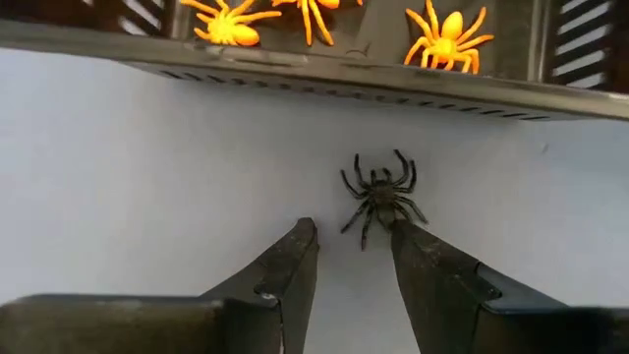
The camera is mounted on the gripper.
> Compute the depth of the spot at pixel <79, 187> in camera coordinates. Answer in a sentence.
The spot at pixel <79, 187> sits about 3.9 inches away.
> What is the Euclidean distance between the spot at pixel <135, 225> and the spot at pixel <406, 283>? Tell me briefly.
Just about 3.3 inches.
> The spot at pixel <17, 261> — depth? Answer in a sentence.
Its depth is about 3.9 inches.
> The spot at pixel <131, 248> is how far from the camera? Tell me briefly.
Close to 3.9 inches.
> Compute the depth of the spot at pixel <414, 105> in camera coordinates. Tell me briefly.
4.0 inches, roughly.
> What is the distance between the camera and the spot at pixel <154, 220>? Tell me briefly.
3.9 inches.
